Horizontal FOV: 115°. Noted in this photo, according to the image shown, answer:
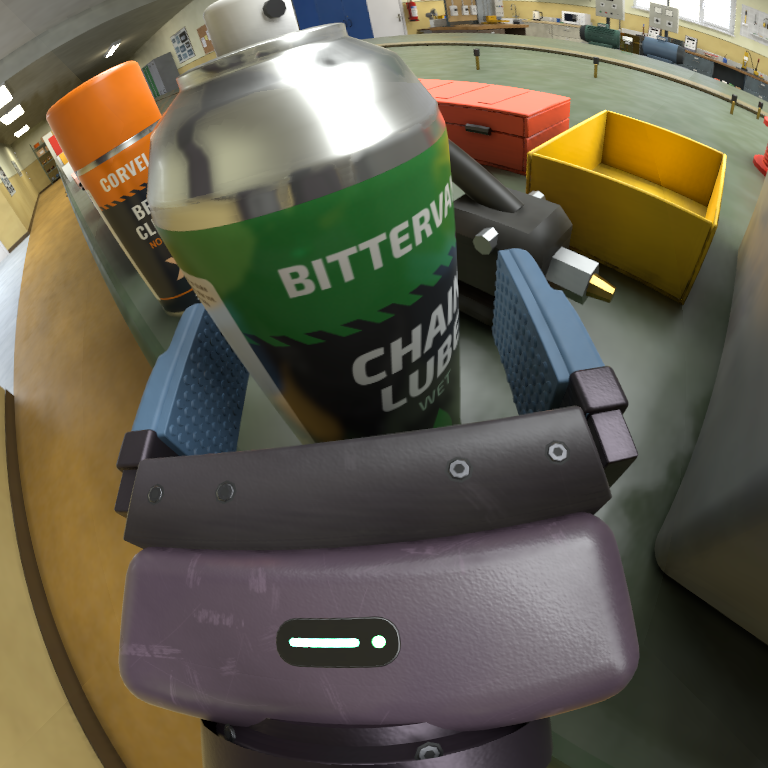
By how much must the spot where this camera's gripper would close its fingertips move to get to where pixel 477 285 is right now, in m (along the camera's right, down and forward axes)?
(0.056, -0.026, 0.055)

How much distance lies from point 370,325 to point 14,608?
5.695 ft

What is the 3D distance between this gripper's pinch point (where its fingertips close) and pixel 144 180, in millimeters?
165

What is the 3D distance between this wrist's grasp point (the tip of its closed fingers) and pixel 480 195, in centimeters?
9.0

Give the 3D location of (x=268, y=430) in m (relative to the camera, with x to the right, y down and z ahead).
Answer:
(-0.056, 0.023, 0.180)

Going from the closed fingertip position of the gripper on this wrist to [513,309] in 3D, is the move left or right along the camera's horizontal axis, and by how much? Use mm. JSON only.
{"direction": "right", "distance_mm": 46}

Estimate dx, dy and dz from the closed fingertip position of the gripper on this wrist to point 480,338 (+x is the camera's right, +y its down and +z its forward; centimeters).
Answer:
(5.8, 0.0, 6.2)

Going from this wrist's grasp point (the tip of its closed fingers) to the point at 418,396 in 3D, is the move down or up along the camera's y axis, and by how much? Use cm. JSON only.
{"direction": "down", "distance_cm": 2.7}

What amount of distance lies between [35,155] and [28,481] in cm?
1500.2

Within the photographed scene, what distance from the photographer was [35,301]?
2558 millimetres

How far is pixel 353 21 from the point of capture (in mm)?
3563

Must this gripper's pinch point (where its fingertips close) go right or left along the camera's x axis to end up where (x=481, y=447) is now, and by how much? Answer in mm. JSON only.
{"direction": "right", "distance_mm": 26}

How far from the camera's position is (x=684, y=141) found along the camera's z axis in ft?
0.691

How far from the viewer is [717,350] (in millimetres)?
159

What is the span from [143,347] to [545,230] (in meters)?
0.273

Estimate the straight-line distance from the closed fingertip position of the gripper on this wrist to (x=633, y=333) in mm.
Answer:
152

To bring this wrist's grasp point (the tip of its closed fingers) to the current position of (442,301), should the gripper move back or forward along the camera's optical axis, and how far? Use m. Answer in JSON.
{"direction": "back", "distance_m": 0.047}

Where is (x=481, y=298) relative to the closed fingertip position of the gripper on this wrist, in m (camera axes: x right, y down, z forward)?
(0.060, -0.021, 0.063)

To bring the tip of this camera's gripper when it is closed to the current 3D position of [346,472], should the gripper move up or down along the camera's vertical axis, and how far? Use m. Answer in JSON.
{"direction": "down", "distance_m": 0.039}

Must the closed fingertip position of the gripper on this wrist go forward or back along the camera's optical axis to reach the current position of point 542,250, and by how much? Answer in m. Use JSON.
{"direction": "forward", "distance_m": 0.021}
